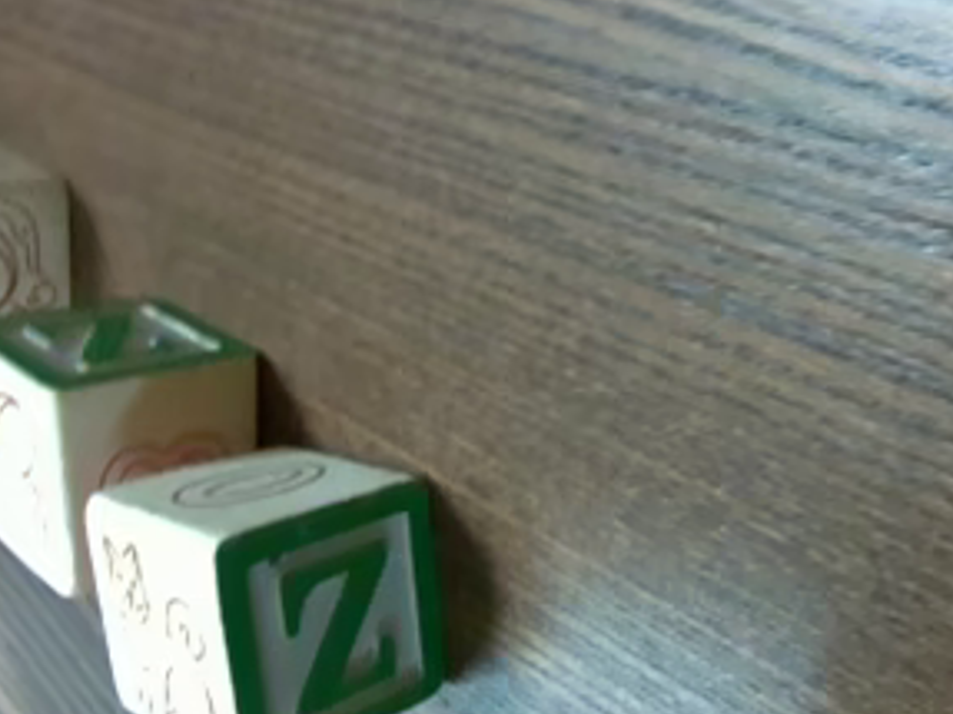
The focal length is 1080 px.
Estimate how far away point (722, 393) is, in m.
0.102
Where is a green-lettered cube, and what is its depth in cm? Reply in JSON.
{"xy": [263, 562], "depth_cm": 11.8}
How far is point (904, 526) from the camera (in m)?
0.093
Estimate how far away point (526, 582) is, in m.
0.127
